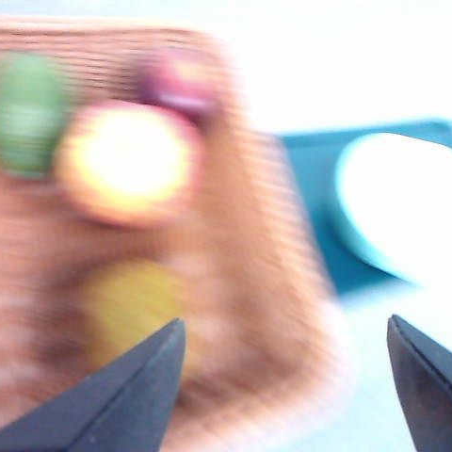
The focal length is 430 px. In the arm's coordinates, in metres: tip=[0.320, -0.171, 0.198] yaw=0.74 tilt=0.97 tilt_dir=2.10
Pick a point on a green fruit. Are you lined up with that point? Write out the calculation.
Green fruit: at (22, 113)
Spot straight below the gripper: (221, 412)
Gap right in the image ≈ -0.134 m
Gap up in the image ≈ 0.150 m
Image right, in the arm's axes = (cos(yaw), sin(yaw)) = (cos(0.74), sin(0.74)) = (0.738, 0.674)
Image up, in the arm's axes = (-sin(yaw), cos(yaw)) = (-0.674, 0.738)
Move = gap right × image right + gap up × image up = -0.134 × (0.738, 0.674) + 0.150 × (-0.674, 0.738) = (-0.200, 0.020) m
Target = tip + move = (0.320, -0.171) + (-0.200, 0.020) = (0.120, -0.151) m
Distance to move = √((-0.200)² + 0.020²) = 0.201 m
Lined up (within 0.02 m)? 0.201 ≥ 0.02, so no
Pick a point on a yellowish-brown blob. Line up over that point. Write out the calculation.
Yellowish-brown blob: at (131, 301)
Spot straight below the gripper: (221, 412)
Gap right in the image ≈ -0.055 m
Gap up in the image ≈ 0.048 m
Image right, in the arm's axes = (cos(yaw), sin(yaw)) = (cos(0.74), sin(0.74)) = (0.738, 0.674)
Image up, in the arm's axes = (-sin(yaw), cos(yaw)) = (-0.674, 0.738)
Move = gap right × image right + gap up × image up = -0.055 × (0.738, 0.674) + 0.048 × (-0.674, 0.738) = (-0.073, -0.002) m
Target = tip + move = (0.320, -0.171) + (-0.073, -0.002) = (0.247, -0.173) m
Distance to move = √((-0.073)² + (-0.002)²) = 0.073 m
Lined up before the move (within 0.02 m)? 0.073 ≥ 0.02, so no
